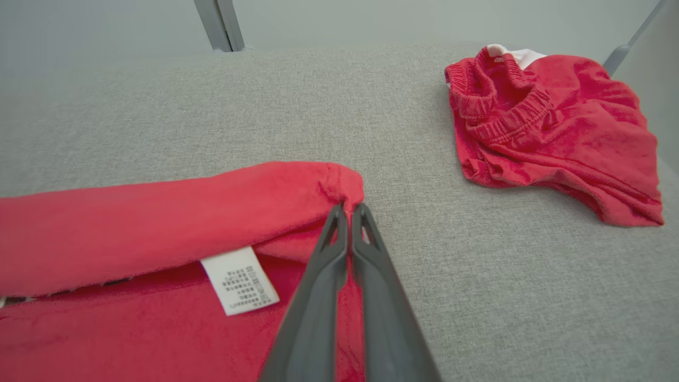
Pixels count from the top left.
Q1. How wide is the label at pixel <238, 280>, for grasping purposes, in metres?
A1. ~0.023 meters

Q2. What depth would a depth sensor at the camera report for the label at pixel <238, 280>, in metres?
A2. ~0.114 meters

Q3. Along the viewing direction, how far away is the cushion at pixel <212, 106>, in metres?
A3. ~0.246 meters

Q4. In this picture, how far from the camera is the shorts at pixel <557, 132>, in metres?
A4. ~0.175 meters

